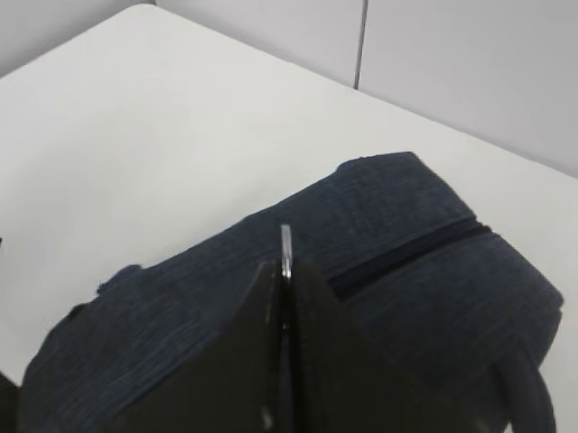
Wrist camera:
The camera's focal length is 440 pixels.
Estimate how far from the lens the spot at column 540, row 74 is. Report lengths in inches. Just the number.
16.2
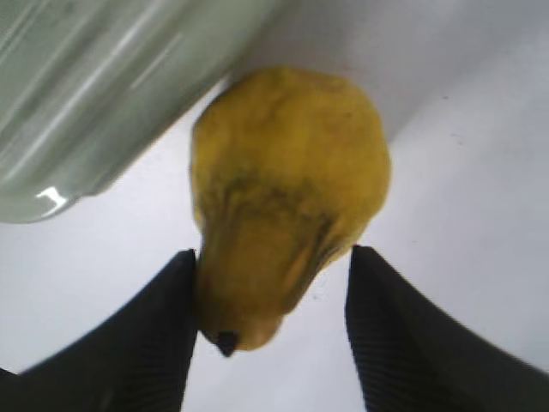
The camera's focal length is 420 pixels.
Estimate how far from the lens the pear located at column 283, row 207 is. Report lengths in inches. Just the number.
4.3
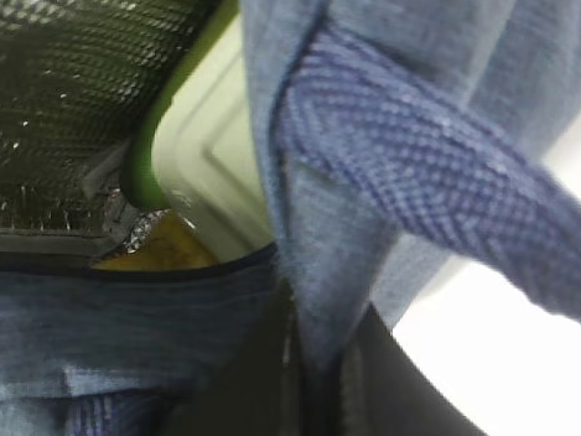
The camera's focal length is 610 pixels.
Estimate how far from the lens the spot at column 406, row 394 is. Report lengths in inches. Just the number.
3.1
